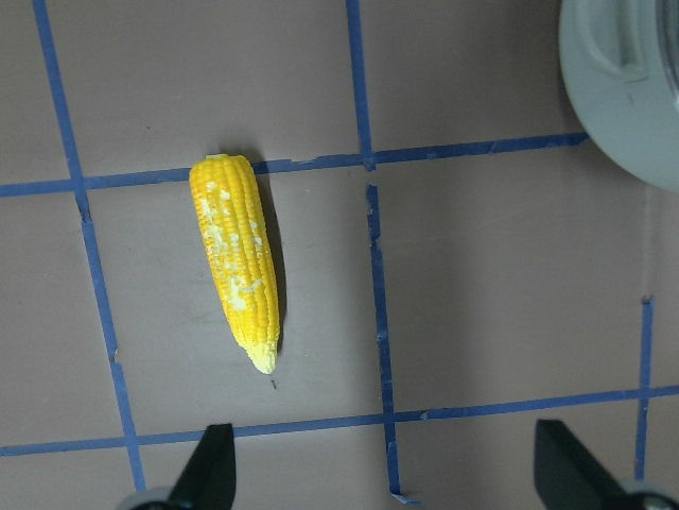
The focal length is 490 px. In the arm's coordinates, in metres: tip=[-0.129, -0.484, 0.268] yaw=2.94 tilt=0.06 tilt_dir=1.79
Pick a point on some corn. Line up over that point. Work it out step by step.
Corn: at (225, 193)
Going straight down, the gripper lands at: (350, 270)
Offset right in the image ≈ -0.093 m
Offset up in the image ≈ 0.071 m
Image right, in the arm's axes = (cos(yaw), sin(yaw)) = (cos(2.94), sin(2.94)) = (-0.980, 0.200)
Image up, in the arm's axes = (-sin(yaw), cos(yaw)) = (-0.200, -0.980)
Move = offset right · image right + offset up · image up = -0.093 · (-0.980, 0.200) + 0.071 · (-0.200, -0.980) = (0.077, -0.088) m
New position = tip + move = (-0.129, -0.484) + (0.077, -0.088) = (-0.052, -0.572) m
Length of the move = √(0.077² + (-0.088)²) = 0.117 m
Lined up to begin with (within 0.02 m)? 0.117 ≥ 0.02, so no
